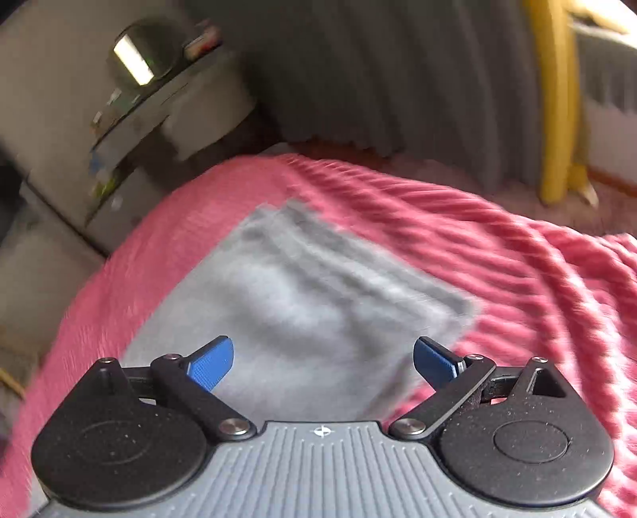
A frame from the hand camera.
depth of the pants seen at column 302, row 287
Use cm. About 26.7 cm
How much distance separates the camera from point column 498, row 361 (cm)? About 15.5 cm
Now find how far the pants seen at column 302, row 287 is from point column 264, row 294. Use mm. About 42 mm
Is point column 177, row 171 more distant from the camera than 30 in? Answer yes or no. Yes
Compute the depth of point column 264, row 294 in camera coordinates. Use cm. About 28.3 cm
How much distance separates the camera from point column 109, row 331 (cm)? About 39.6 cm
